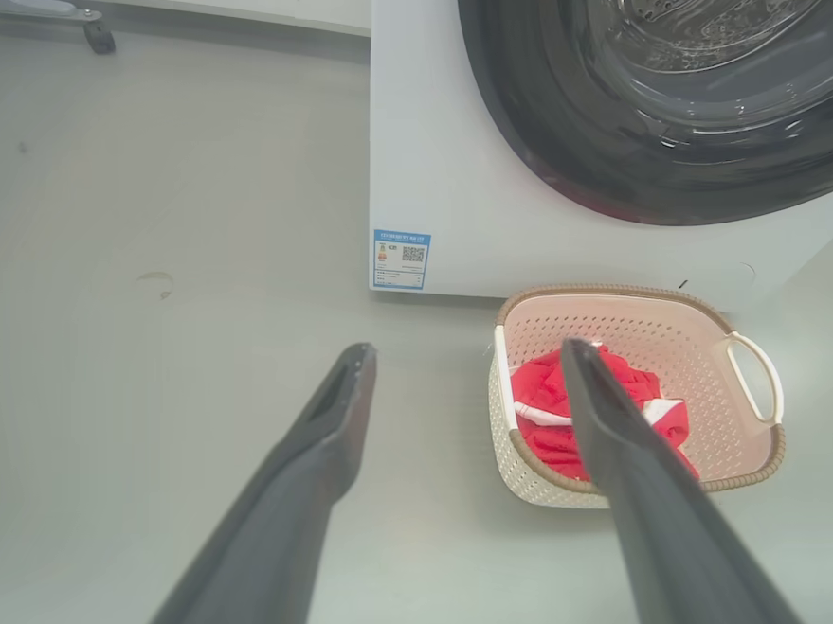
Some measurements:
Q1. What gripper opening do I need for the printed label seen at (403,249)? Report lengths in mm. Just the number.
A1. 64

